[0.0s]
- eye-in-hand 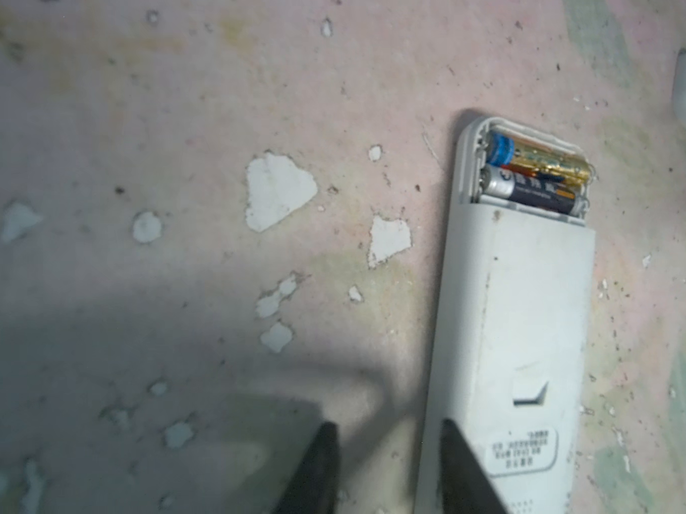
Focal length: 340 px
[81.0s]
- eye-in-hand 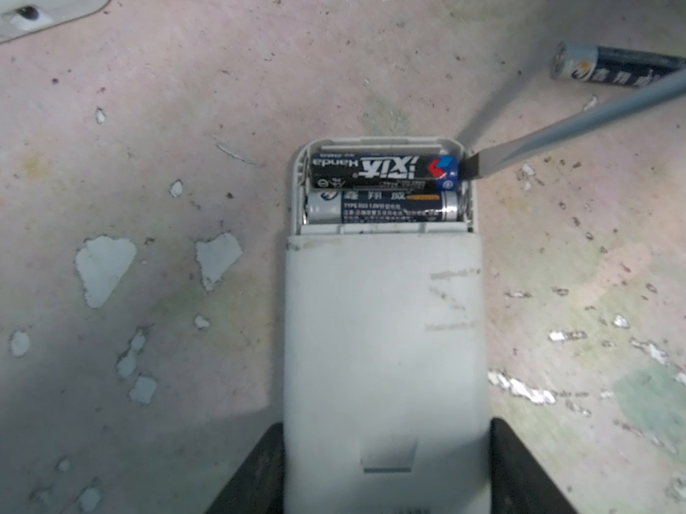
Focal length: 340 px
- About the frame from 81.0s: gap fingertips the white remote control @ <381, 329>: 3 cm
